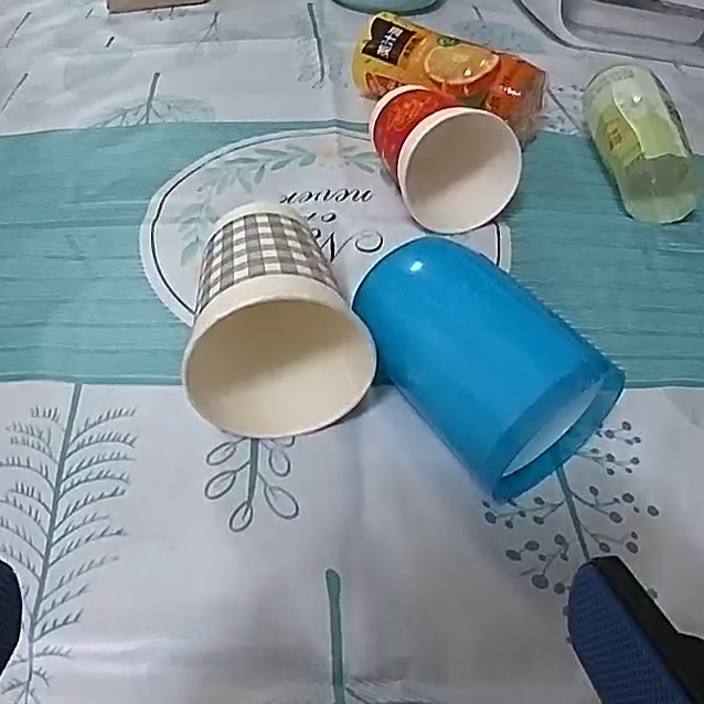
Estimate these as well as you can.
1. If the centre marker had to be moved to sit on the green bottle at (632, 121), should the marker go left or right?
Right
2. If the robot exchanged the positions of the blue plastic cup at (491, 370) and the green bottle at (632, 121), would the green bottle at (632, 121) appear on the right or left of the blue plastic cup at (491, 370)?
Left
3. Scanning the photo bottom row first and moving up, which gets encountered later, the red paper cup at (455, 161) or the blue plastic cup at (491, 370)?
The red paper cup
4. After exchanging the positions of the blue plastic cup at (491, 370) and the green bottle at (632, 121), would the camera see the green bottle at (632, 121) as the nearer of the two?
Yes
